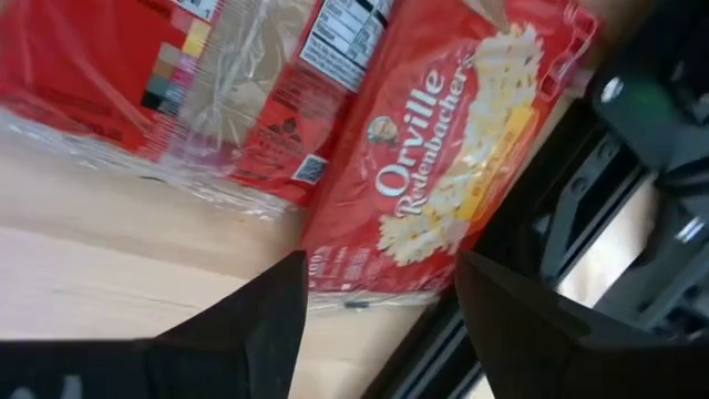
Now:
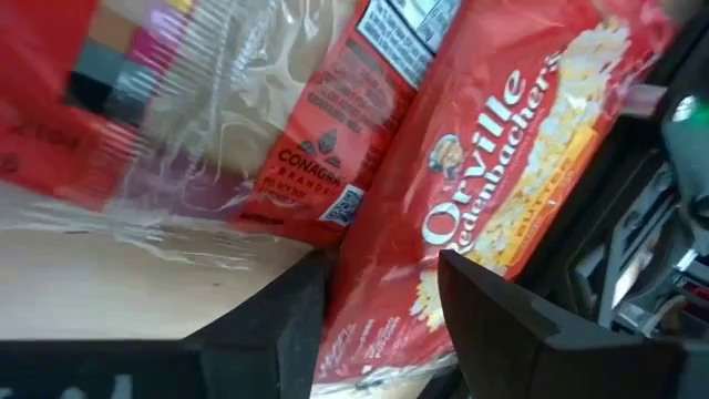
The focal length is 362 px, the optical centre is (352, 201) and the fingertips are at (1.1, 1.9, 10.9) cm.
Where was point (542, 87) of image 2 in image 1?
[461, 79]
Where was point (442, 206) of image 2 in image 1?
[389, 168]
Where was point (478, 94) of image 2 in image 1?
[402, 88]
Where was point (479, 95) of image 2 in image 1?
[403, 89]
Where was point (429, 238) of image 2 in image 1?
[383, 191]
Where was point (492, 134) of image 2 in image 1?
[422, 115]
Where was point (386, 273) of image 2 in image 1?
[352, 213]
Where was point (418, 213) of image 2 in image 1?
[369, 173]
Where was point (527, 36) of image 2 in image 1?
[438, 47]
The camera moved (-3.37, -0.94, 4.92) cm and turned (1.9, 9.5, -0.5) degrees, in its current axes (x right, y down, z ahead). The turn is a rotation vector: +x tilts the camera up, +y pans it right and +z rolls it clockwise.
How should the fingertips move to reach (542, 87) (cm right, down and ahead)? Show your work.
Match in image 1: (461, 79)
Lens distortion: small
Corrected for the turn = (461, 79) rotated by (-1.9, -9.5, 0.5) degrees = (398, 97)
Shift in x = 398 − 542 = -144 px
Pixels from centre = 398 − 352 = 46 px
Depth = (focal length × move right − pixels from centre × move ahead) ÷ shift = (362 × (-3.37) − 46 × 4.92) ÷ (-144) = (-1219.94 − 226.32) ÷ (-144) = -1446.26 ÷ (-144) = 10.0 cm
Right of the camera = (x − centre x) × depth ÷ focal length = (542 − 352) × 10.0 ÷ 362 = 5.2 cm
Down from the camera = (y − centre y) × depth ÷ focal length = (87 − 201) × 10.0 ÷ 362 = -3.1 cm
Offset = (right, down, depth) − fingertips = (5.2, -3.1, 10.0) − (1.1, 1.9, 10.9) = (4.1, -5.0, -0.9) cm
Is that point where the fingertips would close? no
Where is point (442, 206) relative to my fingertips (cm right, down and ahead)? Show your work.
Match in image 1: (389, 168)
Lens distortion: small
Corrected for the turn = (389, 168) rotated by (-1.9, -9.5, 0.5) degrees = (329, 180)
Shift in x = 329 − 442 = -113 px
Pixels from centre = 329 − 352 = -23 px
Depth = (focal length × move right − pixels from centre × move ahead) ÷ shift = (362 × (-3.37) − (-23) × 4.92) ÷ (-113) = (-1219.94 − (-113.16)) ÷ (-113) = -1106.78 ÷ (-113) = 9.8 cm
Right of the camera = (x − centre x) × depth ÷ focal length = (442 − 352) × 9.8 ÷ 362 = 2.4 cm
Down from the camera = (y − centre y) × depth ÷ focal length = (206 − 201) × 9.8 ÷ 362 = 0.1 cm
Offset = (right, down, depth) − fingertips = (2.4, 0.1, 9.8) − (1.1, 1.9, 10.9) = (1.3, -1.8, -1.1) cm
Is that point where the fingertips would close? no
